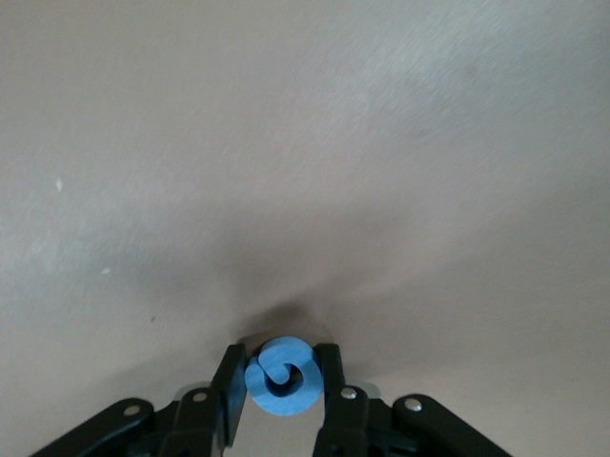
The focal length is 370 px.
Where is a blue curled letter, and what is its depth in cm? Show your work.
Pixel: (281, 376)
Endpoints: (270, 341), (295, 414)
Apparent span = sqrt((295 - 270)**2 + (414 - 341)**2) = 77 px
Real span ~ 3.2 cm
Depth = focal length * real span / apparent span = 370 * 3.2 / 77 = 15.4 cm
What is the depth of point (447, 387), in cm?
16.0
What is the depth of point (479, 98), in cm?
14.1
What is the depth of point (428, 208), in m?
0.148
